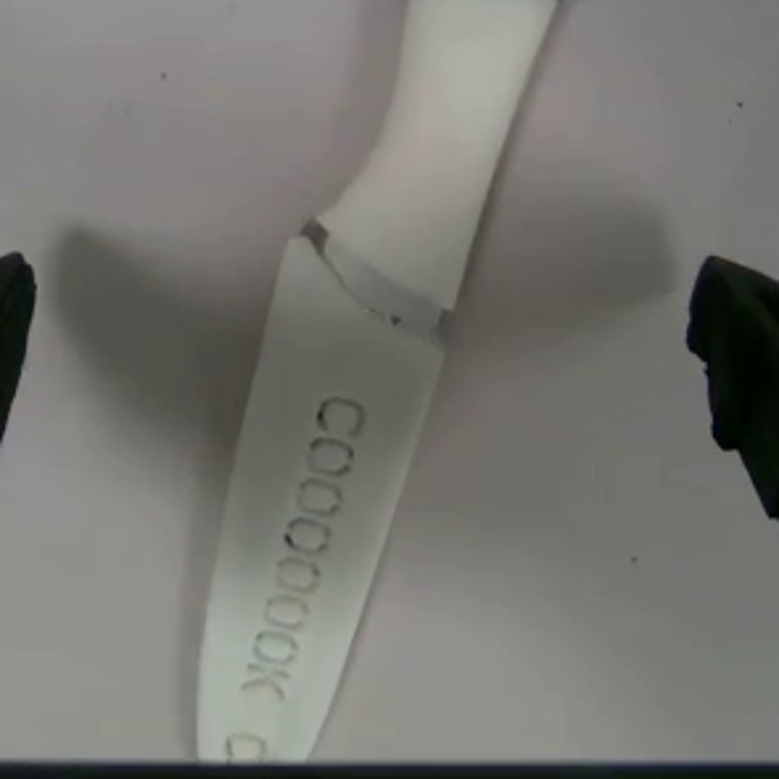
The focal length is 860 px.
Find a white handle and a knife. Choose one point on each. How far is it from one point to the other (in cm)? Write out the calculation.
White handle: pixel (402, 220), depth ~ 11.4 cm
Knife: pixel (373, 262), depth ~ 11.7 cm
Offset in the image plane ~ 0.7 cm
Depth offset = 11.7 - 11.4 = 0.3 cm
Distance = sqrt(offset in the image plane**2 + depth offset**2) = sqrt(0.7**2 + 0.3**2) = 0.8 cm
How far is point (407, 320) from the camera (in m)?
0.120
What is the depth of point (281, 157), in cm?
11.8
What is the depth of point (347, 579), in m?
0.130
